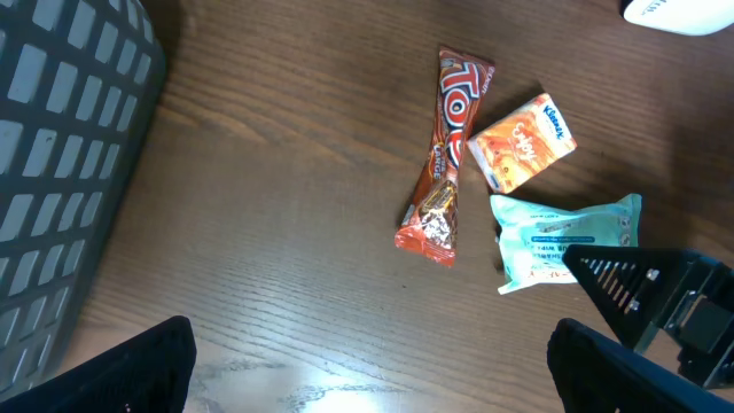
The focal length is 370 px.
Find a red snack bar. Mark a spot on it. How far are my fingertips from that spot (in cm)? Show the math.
Where the fingertips would meet: at (366, 339), depth ≈ 9.5 cm
Red snack bar: at (427, 233), depth ≈ 30.0 cm
Forward = object depth - fingertip depth = 30.0 - 9.5 = 20.5 cm
Right of the fingertips ≈ 4.7 cm
Down from the fingertips ≈ -1.3 cm
Straight-line distance = √(forward² + right² + down²) = √(20.5² + 4.7² + (-1.3)²) = 21.1 cm
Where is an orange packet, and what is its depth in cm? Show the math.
Pixel: (516, 148)
Opposite edges: (482, 170), (562, 119)
Apparent size = √((562 - 482)² + (170 - 119)²) = 95 px
Real size ≈ 7.5 cm
Distance = focal length · real size / apparent size = 370 · 7.5 / 95 = 29.2 cm
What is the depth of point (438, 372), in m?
0.328
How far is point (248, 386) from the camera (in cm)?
32.1
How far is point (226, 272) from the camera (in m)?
0.319
